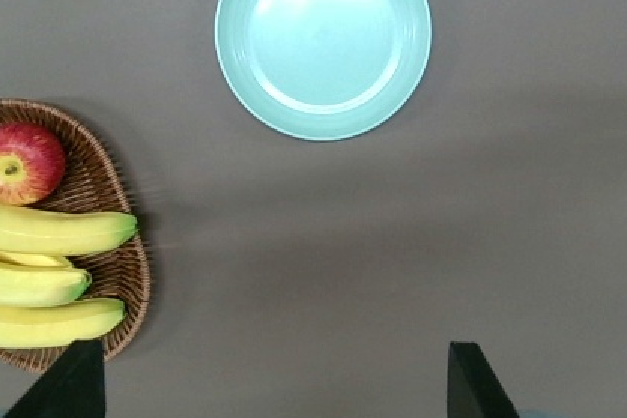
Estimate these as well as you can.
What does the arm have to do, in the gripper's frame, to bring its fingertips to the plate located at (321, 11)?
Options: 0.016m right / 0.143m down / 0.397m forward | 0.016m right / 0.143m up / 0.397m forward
0.016m right / 0.143m up / 0.397m forward
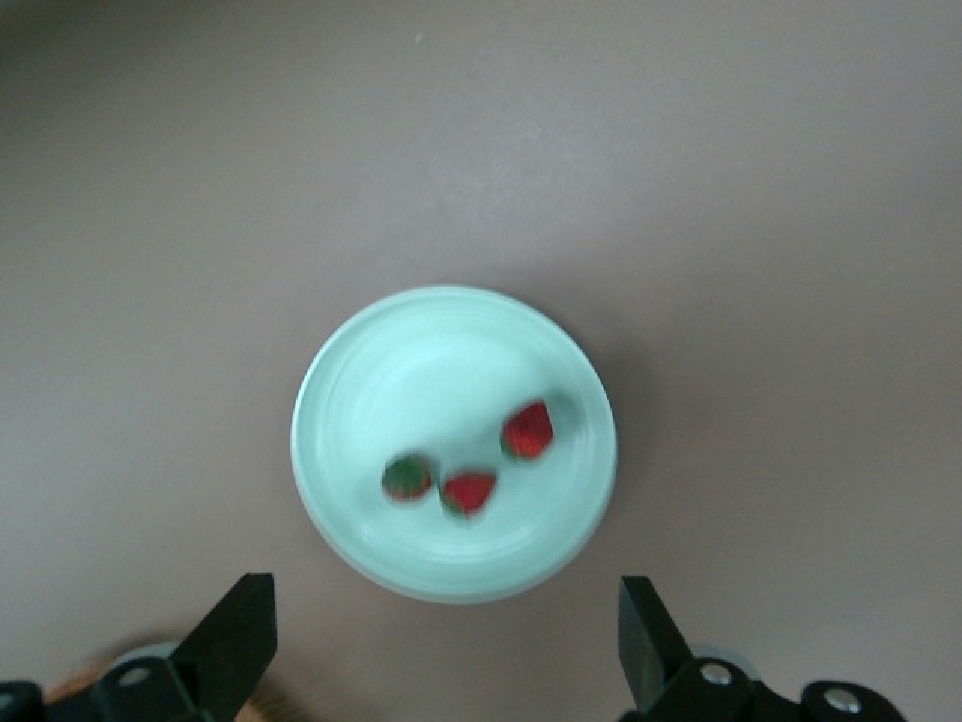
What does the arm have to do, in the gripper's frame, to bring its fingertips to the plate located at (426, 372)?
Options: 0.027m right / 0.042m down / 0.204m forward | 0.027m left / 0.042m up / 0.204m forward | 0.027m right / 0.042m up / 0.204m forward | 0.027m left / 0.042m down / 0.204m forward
0.027m left / 0.042m up / 0.204m forward
